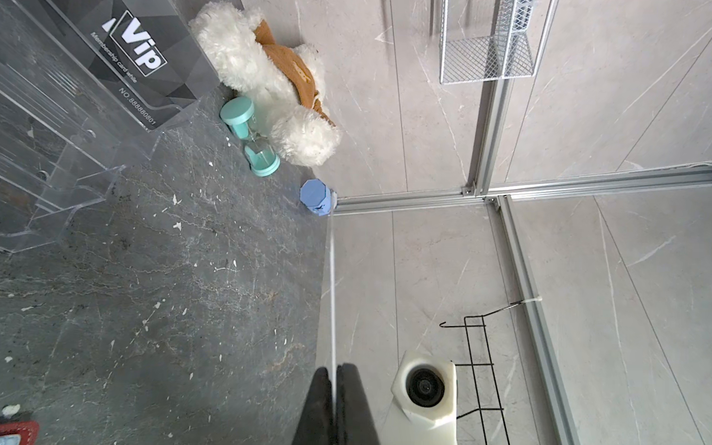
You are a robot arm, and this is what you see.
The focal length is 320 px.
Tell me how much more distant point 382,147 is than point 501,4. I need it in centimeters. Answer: 27.1cm
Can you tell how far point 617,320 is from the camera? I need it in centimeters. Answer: 70.4cm
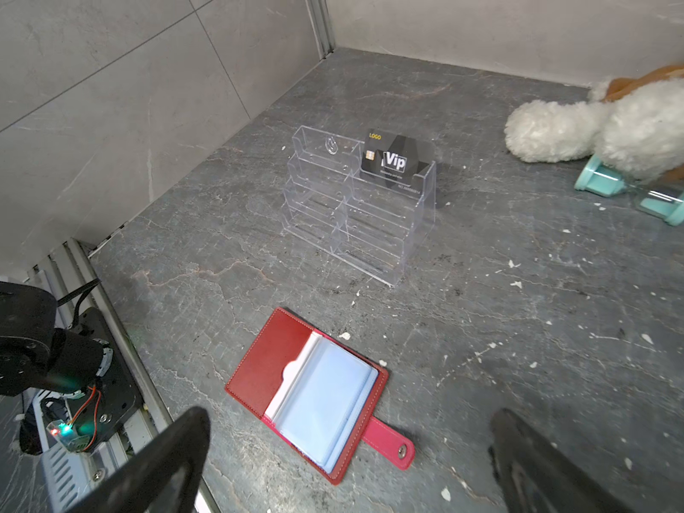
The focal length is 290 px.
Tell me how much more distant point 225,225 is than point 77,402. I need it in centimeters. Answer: 12.2cm
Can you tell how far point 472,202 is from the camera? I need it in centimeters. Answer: 37.9cm
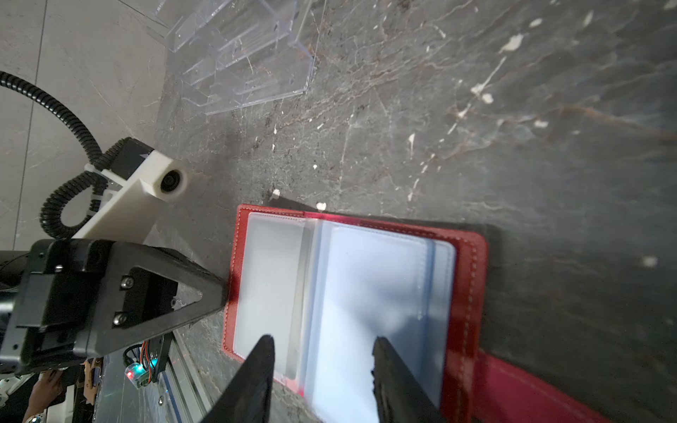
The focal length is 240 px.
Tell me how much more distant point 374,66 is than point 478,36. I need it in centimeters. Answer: 3.5cm
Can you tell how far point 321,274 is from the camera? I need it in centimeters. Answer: 13.1cm
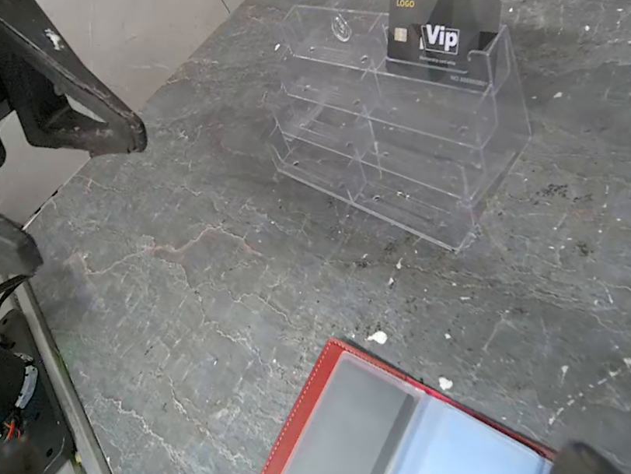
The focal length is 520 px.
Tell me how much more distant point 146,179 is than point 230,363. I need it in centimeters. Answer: 17.9cm
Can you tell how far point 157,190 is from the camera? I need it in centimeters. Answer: 56.0cm
